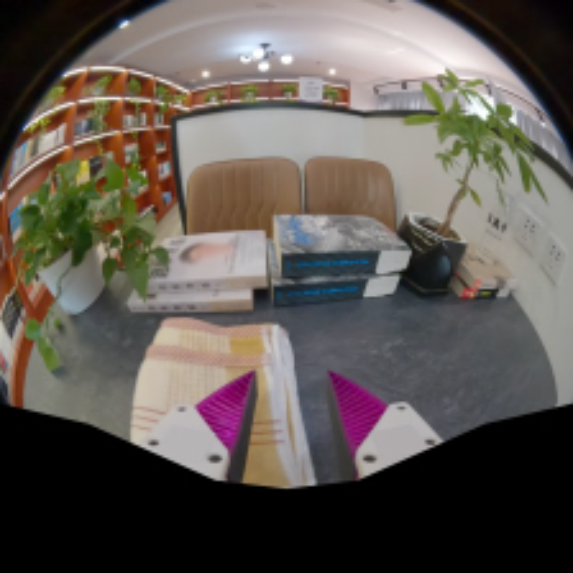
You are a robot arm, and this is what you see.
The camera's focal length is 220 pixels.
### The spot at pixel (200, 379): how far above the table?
0.046 metres

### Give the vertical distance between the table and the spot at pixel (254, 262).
0.048 metres

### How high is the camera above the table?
0.234 metres

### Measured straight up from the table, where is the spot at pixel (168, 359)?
0.053 metres

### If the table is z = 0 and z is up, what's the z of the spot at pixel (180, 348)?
0.051 metres

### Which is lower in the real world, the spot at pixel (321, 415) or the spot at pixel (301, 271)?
the spot at pixel (321, 415)

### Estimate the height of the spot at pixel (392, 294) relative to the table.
0.000 metres

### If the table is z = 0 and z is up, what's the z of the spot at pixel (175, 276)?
0.049 metres

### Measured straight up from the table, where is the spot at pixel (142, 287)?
0.063 metres

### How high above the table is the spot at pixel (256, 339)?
0.036 metres

